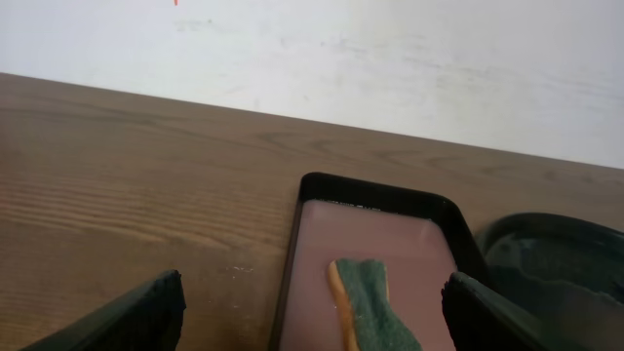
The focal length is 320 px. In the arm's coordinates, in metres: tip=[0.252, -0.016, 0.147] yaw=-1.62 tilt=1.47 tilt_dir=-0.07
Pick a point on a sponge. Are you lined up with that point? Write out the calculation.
Sponge: at (375, 331)
Going straight down, the gripper lands: below the image
Gap right in the image ≈ 0.070 m
Gap up in the image ≈ 0.071 m
Image right, in the arm's axes = (cos(yaw), sin(yaw)) = (cos(-1.62), sin(-1.62)) = (-0.049, -0.999)
Image up, in the arm's axes = (-sin(yaw), cos(yaw)) = (0.999, -0.049)
Move = gap right × image right + gap up × image up = 0.070 × (-0.049, -0.999) + 0.071 × (0.999, -0.049) = (0.067, -0.073) m
Goal = tip + move = (0.252, -0.016) + (0.067, -0.073) = (0.319, -0.089) m
Distance to move = √(0.067² + (-0.073)²) = 0.099 m
Lined up (within 0.02 m)? 0.099 ≥ 0.02, so no
